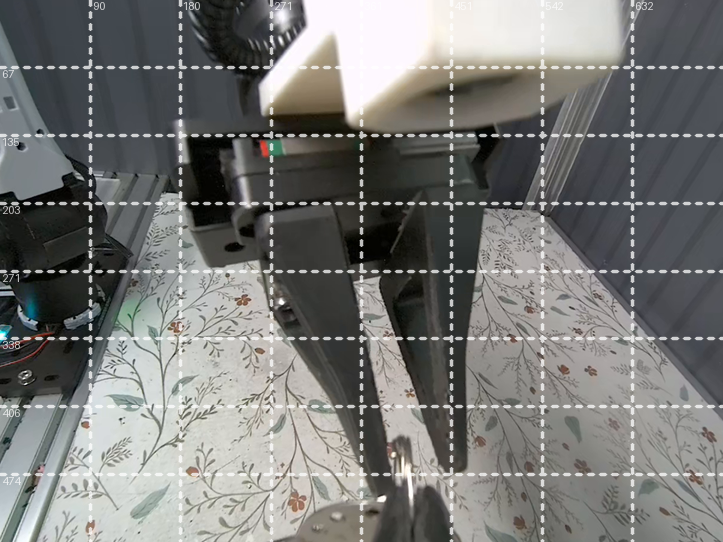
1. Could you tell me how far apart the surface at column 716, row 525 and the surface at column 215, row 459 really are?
Approximately 48.7 cm.
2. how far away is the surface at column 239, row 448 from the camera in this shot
The depth is 38.0 cm.
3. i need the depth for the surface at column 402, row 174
12.1 cm or so.
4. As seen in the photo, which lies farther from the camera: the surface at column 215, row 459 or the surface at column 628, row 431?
The surface at column 628, row 431 is the more distant one.
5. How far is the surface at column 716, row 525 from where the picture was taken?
That's 35.4 cm.
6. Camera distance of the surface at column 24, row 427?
Looks like 38.4 cm.
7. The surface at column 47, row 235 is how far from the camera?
Its depth is about 39.3 cm.
